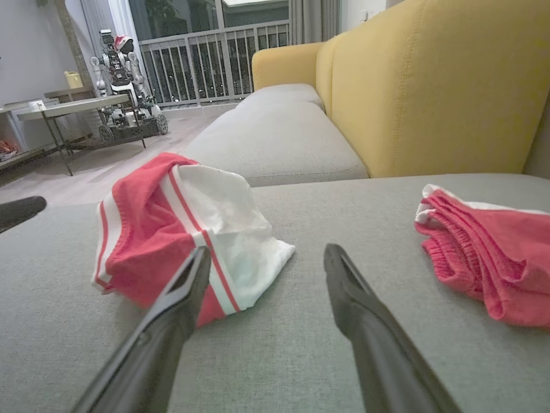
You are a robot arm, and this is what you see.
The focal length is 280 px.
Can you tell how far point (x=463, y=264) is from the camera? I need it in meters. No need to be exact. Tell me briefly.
From where the picture was taken, point (x=463, y=264) is about 0.24 meters away.

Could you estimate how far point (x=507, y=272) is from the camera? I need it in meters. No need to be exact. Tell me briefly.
Relative to the camera, point (x=507, y=272) sits at a depth of 0.21 meters.

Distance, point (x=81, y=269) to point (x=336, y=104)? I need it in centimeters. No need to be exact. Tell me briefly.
Point (x=81, y=269) and point (x=336, y=104) sit about 127 centimeters from each other.

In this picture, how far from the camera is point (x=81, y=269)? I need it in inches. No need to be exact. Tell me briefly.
From where the picture was taken, point (x=81, y=269) is about 12 inches away.

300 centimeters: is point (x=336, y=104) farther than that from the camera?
no

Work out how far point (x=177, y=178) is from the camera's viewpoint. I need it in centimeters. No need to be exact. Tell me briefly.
Looking through the camera, point (x=177, y=178) is about 23 centimeters away.

